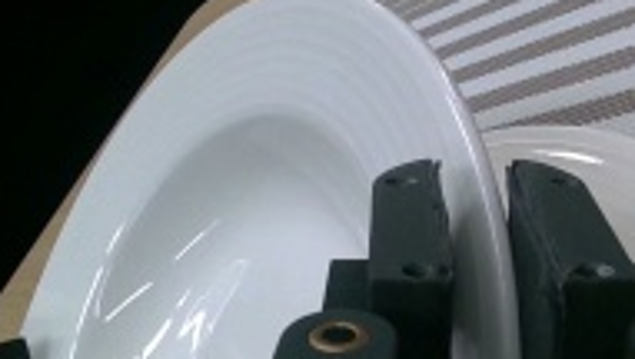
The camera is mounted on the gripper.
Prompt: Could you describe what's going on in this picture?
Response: A dark two-fingered gripper has its fingers on either side of the rim of a shiny white dish. Part of another pale dish shows behind it, along with a striped surface at the upper right. The far left of the view is black.

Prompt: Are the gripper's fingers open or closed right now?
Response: Partly open, around the dish's rim

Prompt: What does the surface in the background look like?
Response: At the upper right it has white and greyish-brown stripes, and a tan edge shows on the left.

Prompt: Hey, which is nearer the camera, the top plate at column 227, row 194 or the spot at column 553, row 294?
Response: the spot at column 553, row 294

